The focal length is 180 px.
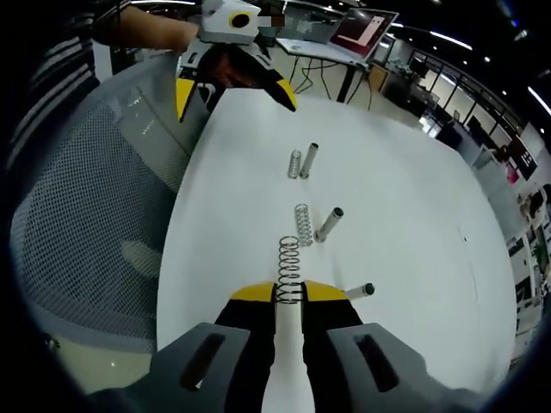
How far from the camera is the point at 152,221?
0.21 meters

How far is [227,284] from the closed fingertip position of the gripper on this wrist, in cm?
7.7

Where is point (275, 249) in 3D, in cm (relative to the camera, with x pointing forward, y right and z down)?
(20.2, -0.7, 5.0)

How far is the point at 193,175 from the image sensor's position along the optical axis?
0.24 meters

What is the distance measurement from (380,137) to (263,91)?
1.183 feet

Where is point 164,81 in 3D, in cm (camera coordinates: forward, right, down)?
(21.2, -20.4, -21.4)

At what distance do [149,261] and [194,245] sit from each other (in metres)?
0.08

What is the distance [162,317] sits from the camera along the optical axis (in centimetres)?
13.0

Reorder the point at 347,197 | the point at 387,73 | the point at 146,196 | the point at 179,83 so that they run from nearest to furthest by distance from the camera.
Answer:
the point at 179,83, the point at 146,196, the point at 347,197, the point at 387,73

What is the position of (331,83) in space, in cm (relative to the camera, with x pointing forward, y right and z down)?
(264.8, 86.6, -215.1)

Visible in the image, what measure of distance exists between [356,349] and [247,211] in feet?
0.65

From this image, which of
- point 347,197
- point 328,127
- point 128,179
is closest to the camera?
point 128,179

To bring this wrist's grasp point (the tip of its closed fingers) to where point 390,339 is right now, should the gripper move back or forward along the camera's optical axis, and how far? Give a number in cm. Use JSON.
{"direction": "back", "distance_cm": 8.1}

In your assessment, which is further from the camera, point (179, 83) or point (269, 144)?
point (269, 144)

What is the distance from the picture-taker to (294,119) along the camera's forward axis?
0.38 metres

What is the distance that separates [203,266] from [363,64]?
0.64 m

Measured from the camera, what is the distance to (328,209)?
0.25 m

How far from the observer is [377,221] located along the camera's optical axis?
0.825 feet

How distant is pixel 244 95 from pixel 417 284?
566 millimetres

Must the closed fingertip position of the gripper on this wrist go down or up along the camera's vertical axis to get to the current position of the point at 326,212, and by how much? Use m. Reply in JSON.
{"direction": "up", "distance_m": 0.052}

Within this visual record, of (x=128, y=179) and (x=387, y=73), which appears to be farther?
(x=387, y=73)

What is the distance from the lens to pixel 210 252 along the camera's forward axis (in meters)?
0.18

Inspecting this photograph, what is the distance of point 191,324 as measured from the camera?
13.5 centimetres

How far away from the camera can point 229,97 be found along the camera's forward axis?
1.346ft

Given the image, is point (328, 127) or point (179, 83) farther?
point (328, 127)

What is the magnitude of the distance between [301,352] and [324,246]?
127 millimetres

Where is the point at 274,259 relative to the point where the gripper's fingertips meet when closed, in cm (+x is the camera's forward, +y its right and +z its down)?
(6.9, -1.3, -0.2)
